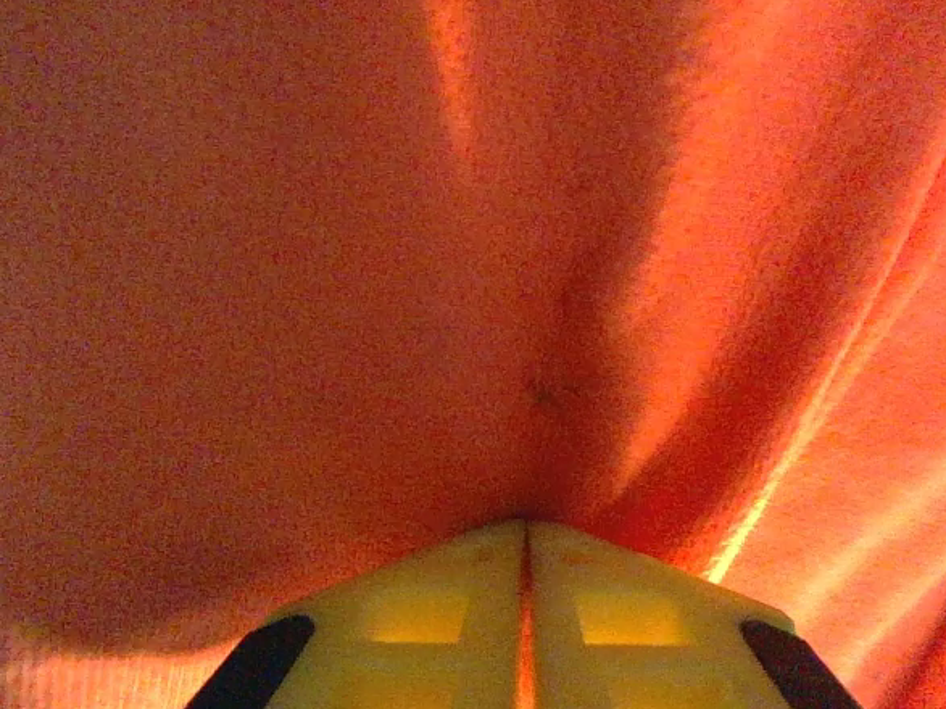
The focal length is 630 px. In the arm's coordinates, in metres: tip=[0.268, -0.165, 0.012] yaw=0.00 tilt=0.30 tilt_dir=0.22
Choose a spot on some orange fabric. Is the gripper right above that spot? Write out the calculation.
Orange fabric: at (406, 245)
Where the gripper would land: (518, 541)
Offset right in the image ~ -0.014 m
Offset up in the image ~ 0.047 m
Image right, in the arm's axes = (cos(yaw), sin(yaw)) = (cos(0.00), sin(0.00)) = (1.000, 0.000)
Image up, in the arm's axes = (-sin(yaw), cos(yaw)) = (0.000, 1.000)
Move = offset right * image right + offset up * image up = -0.014 * (1.000, 0.000) + 0.047 * (0.000, 1.000) = (-0.014, 0.047) m
New position = tip + move = (0.268, -0.165) + (-0.014, 0.047) = (0.254, -0.118) m
Distance to move = sqrt((-0.014)**2 + 0.047**2) = 0.049 m
Lined up (within 0.02 m)? 0.049 >= 0.02, so no
